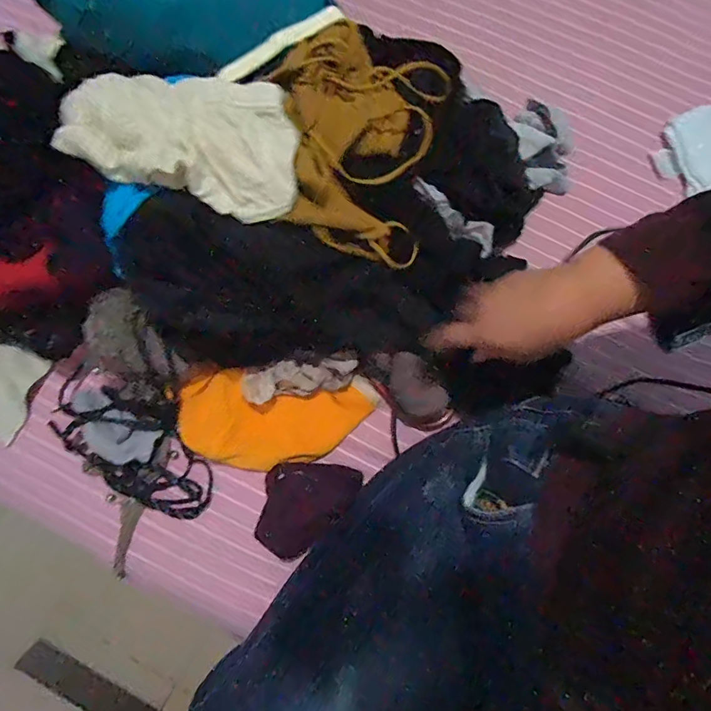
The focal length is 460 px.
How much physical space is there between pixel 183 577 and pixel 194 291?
0.32 meters

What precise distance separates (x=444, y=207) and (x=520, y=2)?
406 mm

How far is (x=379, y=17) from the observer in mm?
637

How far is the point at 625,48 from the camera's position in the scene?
24.15 inches

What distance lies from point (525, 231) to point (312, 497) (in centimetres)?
40.9

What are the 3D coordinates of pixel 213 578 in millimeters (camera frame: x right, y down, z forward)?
(-158, 248, 512)

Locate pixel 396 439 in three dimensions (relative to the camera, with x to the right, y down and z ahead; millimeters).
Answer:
(48, 98, 538)

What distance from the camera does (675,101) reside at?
0.59 metres

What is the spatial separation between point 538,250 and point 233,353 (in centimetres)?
38.8

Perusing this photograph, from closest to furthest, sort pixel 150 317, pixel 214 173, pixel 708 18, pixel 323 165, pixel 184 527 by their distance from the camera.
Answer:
pixel 214 173
pixel 323 165
pixel 150 317
pixel 184 527
pixel 708 18

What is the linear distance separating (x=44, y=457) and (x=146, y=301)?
0.23 m

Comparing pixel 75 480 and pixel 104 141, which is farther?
pixel 75 480

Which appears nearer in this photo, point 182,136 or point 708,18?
point 182,136

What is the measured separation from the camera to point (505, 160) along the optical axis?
53.7cm

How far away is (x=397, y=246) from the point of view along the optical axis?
17.35 inches

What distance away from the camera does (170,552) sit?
51.2 centimetres

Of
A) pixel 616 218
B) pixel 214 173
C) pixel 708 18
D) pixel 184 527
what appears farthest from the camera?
pixel 708 18

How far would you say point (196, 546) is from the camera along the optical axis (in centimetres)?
51.2

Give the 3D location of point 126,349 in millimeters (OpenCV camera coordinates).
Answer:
(-229, -6, 460)

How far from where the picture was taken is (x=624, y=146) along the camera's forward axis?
585 millimetres

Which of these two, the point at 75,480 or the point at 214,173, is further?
the point at 75,480

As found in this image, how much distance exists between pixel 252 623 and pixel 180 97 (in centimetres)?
52.8

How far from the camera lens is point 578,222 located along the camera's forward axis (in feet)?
1.88
